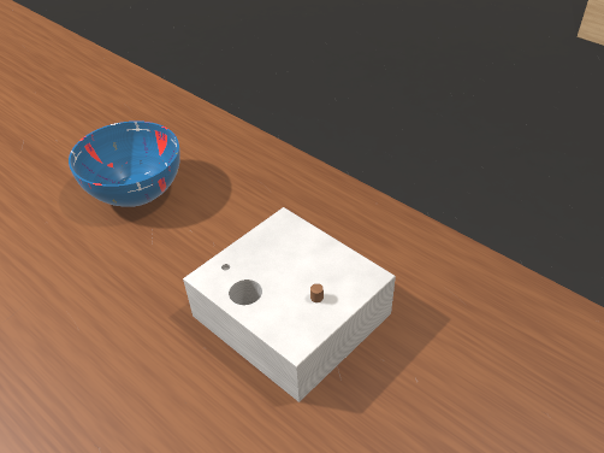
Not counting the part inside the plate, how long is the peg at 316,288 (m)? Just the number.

0.012

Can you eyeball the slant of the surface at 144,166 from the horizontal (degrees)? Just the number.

42

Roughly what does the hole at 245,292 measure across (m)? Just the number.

0.028

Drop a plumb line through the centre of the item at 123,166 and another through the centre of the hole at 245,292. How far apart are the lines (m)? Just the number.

0.235

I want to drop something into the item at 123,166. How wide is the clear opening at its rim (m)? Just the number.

0.107

